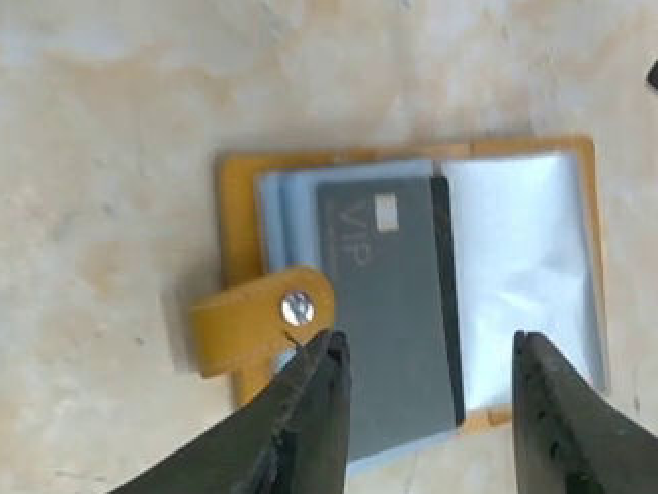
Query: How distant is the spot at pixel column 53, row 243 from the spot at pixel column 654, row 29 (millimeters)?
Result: 303 millimetres
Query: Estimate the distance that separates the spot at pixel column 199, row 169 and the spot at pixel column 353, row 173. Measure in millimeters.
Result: 47 millimetres
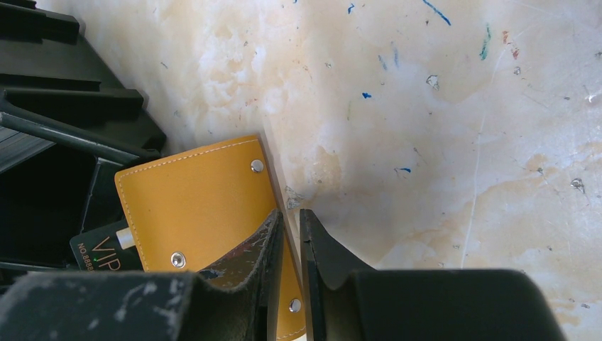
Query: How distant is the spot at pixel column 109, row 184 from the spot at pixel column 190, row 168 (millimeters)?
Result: 56 millimetres
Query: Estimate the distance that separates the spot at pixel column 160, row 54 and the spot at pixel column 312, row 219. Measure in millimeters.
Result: 144 millimetres
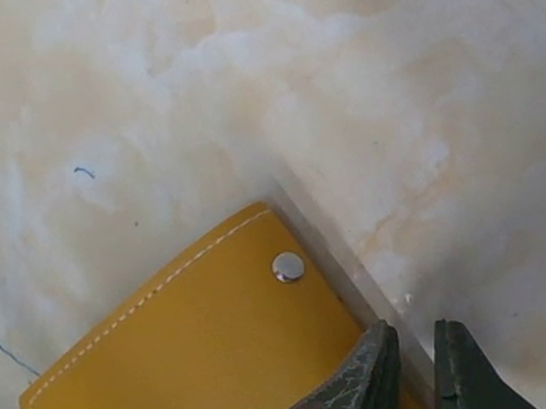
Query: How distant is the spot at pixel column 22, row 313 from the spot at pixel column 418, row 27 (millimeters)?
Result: 141 millimetres
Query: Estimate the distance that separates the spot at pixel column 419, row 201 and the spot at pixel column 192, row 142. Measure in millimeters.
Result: 57 millimetres
